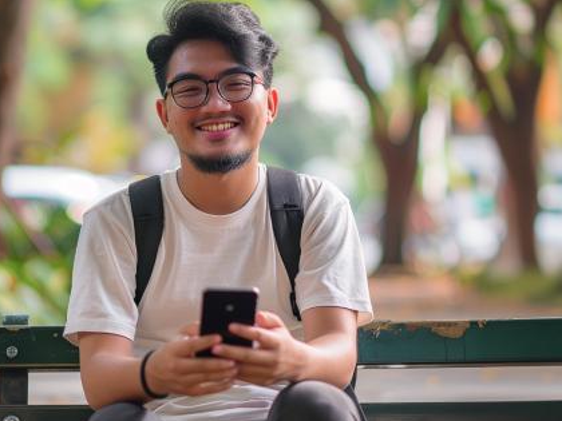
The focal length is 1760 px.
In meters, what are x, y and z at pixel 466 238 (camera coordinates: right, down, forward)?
(4.33, 0.66, 41.27)

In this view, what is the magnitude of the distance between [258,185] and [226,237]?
159 mm

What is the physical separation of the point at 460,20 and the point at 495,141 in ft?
6.18

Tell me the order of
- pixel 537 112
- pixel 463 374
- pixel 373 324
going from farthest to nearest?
pixel 537 112 > pixel 463 374 > pixel 373 324

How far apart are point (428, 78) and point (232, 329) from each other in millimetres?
19233

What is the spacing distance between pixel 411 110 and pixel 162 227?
22.0 m

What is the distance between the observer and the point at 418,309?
18494mm

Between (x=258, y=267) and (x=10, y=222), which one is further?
(x=10, y=222)

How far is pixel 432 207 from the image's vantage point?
143 feet

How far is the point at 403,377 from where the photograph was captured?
11219mm

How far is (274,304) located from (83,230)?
46 cm

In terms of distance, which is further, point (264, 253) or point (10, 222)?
point (10, 222)

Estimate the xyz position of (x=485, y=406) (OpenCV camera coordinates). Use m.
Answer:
(0.50, 0.48, 4.35)

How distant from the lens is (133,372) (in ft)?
12.1

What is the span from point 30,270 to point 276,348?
30.4ft

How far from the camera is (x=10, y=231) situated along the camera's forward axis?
49.0ft

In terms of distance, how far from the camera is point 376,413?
14.1 ft

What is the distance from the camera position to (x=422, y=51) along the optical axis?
27.0 metres

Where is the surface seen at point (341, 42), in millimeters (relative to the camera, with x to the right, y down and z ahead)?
(730, -2022, 21127)

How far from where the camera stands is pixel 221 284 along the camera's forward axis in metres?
3.89

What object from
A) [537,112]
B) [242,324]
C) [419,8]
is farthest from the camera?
[537,112]

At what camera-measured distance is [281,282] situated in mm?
3944

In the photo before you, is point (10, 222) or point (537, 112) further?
point (537, 112)
